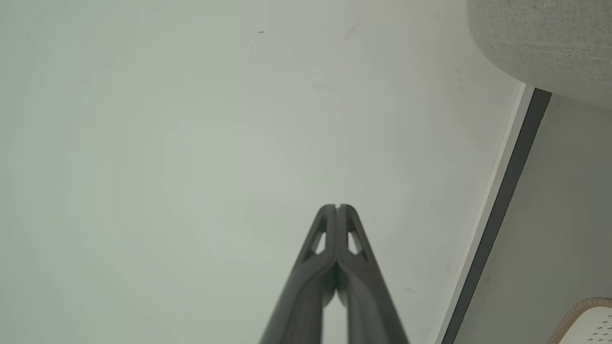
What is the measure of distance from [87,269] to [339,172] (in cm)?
67.6

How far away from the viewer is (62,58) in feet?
1.99

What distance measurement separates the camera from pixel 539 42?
0.751 ft

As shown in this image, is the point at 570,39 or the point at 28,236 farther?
the point at 28,236

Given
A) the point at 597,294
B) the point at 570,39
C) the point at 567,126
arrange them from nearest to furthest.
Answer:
the point at 570,39
the point at 597,294
the point at 567,126

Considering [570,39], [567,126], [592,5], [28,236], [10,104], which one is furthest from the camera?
[28,236]

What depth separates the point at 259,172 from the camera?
27.21 inches

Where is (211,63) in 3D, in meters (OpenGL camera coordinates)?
(-0.173, 0.200, -0.603)

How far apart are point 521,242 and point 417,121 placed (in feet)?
1.23

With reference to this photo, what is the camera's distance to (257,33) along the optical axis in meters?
0.58

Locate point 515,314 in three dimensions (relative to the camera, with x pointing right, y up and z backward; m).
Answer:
(0.490, -0.333, -0.642)

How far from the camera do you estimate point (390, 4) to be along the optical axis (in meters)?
0.55

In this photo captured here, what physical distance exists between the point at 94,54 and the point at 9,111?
0.22 m

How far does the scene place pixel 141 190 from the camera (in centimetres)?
71.3

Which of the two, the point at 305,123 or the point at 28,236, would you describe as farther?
the point at 28,236

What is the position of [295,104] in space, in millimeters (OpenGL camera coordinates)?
(-20, 133, -629)

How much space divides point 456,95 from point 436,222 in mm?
308

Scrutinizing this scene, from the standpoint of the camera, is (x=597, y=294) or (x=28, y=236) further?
(x=28, y=236)

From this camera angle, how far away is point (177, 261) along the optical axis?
79.2cm

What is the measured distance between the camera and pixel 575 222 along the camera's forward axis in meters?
0.51

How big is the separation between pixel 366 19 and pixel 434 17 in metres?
0.13

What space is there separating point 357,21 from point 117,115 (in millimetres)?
494

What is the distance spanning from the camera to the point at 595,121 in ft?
1.59
